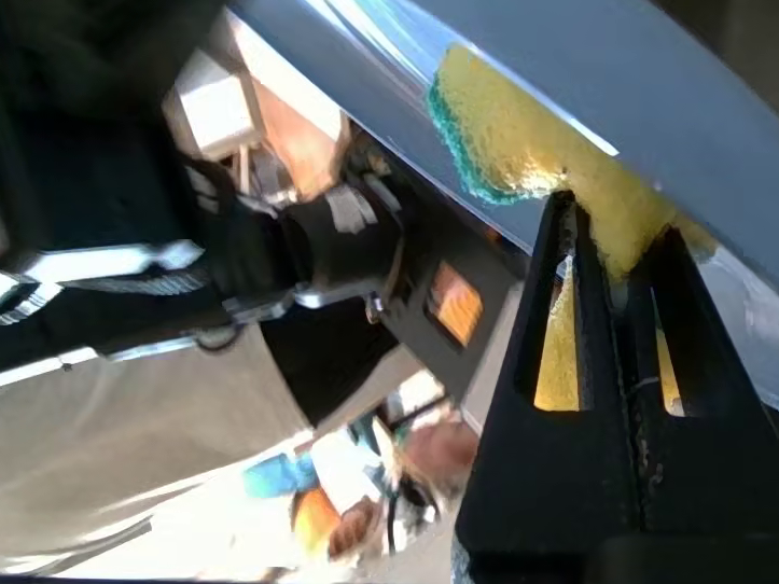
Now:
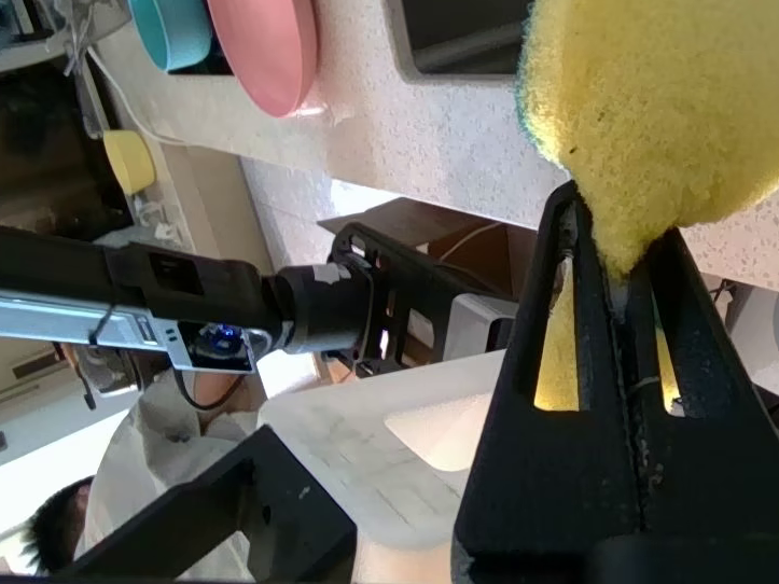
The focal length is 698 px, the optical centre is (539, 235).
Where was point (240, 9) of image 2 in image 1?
out of view
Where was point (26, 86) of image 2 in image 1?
out of view
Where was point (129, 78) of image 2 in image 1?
out of view
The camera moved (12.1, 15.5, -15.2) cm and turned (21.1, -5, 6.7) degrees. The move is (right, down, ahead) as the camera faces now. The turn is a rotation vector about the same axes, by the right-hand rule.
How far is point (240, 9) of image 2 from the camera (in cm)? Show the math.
Match in image 1: out of view, so can't triangulate
Estimated depth ≈ 69.9 cm
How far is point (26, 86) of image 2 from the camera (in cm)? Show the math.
Match in image 1: out of view, so can't triangulate
Estimated depth ≈ 127.7 cm
